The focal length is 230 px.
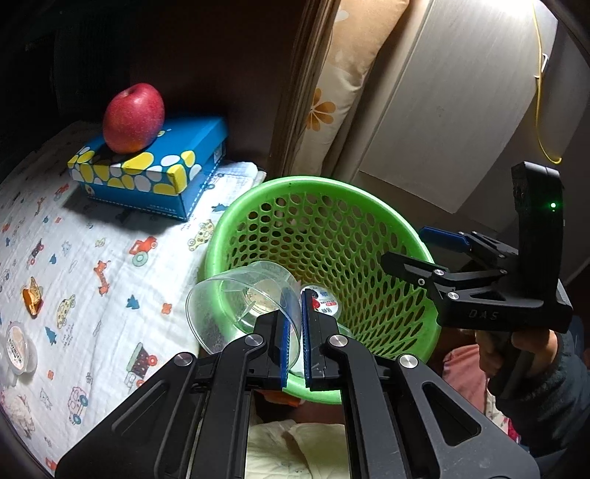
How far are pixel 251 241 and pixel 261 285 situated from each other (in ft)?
0.62

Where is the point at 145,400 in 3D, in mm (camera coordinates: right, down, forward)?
(-46, 49, 44)

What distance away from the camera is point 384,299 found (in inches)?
12.51

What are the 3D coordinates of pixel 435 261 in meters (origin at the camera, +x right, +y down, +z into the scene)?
(0.586, 0.096, 0.834)

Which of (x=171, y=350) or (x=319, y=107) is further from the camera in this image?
(x=319, y=107)

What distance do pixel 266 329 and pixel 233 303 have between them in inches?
2.82

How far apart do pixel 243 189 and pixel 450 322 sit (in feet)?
0.96

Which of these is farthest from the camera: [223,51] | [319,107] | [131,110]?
[319,107]

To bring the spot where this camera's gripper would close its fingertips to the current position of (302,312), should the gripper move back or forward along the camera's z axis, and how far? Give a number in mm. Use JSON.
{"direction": "back", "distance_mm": 27}

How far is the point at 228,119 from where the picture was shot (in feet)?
1.02

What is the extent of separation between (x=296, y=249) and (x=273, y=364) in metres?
0.32

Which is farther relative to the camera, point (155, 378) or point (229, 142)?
point (229, 142)

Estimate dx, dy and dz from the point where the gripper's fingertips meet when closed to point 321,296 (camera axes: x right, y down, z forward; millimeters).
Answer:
(46, 72, 282)

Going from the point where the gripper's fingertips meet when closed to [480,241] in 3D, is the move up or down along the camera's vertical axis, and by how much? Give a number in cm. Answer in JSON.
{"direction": "up", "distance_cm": 3.2}

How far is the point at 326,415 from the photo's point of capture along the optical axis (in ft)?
1.68

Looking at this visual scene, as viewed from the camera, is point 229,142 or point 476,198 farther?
point 476,198

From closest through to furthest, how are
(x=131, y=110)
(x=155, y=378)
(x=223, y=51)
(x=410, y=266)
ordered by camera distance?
(x=155, y=378) → (x=410, y=266) → (x=131, y=110) → (x=223, y=51)

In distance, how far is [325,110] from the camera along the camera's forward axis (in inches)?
21.75

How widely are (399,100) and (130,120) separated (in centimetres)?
52.7

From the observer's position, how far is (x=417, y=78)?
1.202 feet

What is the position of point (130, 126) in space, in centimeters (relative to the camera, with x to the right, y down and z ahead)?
(-18.6, -12.5, 17.9)

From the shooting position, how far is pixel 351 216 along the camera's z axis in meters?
0.33

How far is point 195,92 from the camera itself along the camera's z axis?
0.906ft

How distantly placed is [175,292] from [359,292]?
29.2 centimetres

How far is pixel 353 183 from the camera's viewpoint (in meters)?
0.64

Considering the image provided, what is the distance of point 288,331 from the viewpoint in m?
0.09

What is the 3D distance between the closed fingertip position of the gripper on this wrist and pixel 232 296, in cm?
5.4
